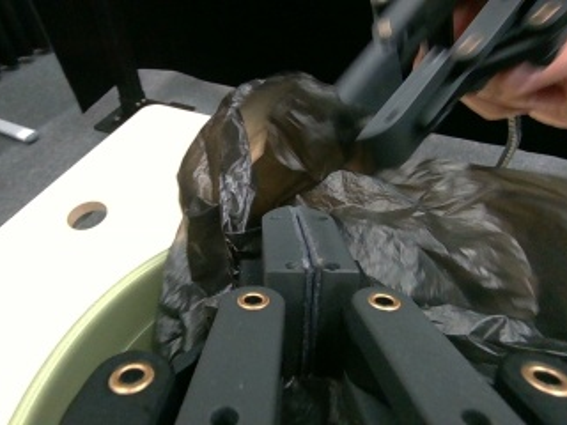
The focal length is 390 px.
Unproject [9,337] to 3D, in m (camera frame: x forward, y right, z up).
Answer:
(0.349, -0.261, -0.119)

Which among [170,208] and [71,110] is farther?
[71,110]

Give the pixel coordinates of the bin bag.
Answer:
(436, 232)

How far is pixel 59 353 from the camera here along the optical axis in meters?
0.149

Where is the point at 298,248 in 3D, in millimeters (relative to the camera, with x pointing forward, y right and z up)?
(90, 3, -8)

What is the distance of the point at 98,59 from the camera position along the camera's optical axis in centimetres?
148.2

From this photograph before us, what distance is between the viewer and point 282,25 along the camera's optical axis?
130.6 cm

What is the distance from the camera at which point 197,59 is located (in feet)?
5.041

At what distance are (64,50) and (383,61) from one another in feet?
5.103

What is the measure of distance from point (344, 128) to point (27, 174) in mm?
1729

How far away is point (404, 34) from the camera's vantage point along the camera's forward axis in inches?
6.41

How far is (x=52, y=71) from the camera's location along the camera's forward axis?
2114 millimetres

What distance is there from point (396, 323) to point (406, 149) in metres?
0.076

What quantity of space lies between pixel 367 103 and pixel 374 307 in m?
0.096

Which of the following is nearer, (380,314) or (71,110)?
(380,314)

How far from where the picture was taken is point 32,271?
40.0 centimetres

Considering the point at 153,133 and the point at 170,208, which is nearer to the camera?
the point at 170,208

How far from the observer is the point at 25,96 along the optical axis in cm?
191.7
